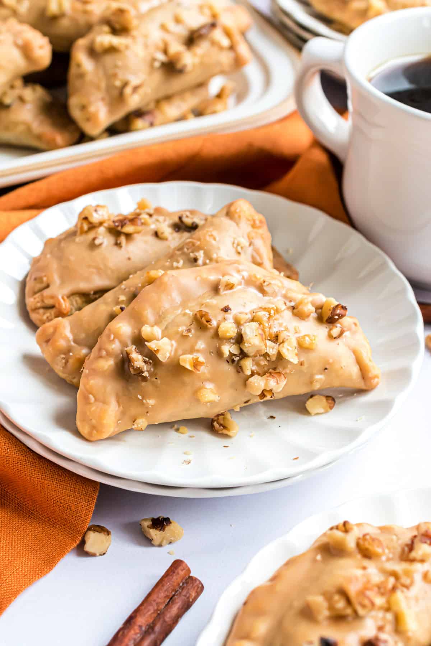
nearest pick (the mug handle @ (316,97), the chopped walnut piece @ (161,530)): The chopped walnut piece.
the mug handle @ (316,97) aperture needed: 2.8 cm.
the chopped walnut piece @ (161,530) long side: 1.8 cm.
